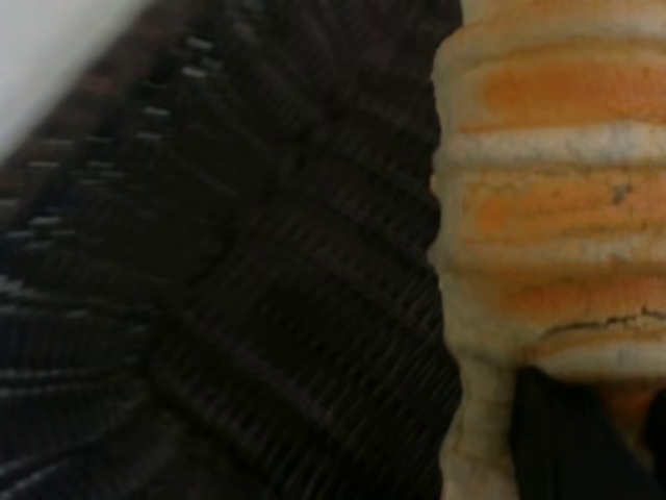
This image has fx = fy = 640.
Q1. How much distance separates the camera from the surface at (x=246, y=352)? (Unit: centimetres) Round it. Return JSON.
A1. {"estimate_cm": 26}

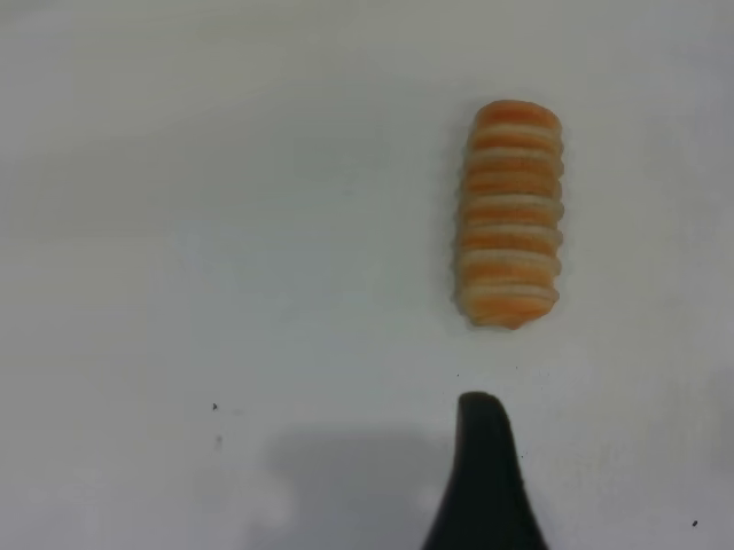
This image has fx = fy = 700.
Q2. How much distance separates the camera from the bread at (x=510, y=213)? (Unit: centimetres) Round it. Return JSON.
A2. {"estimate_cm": 43}

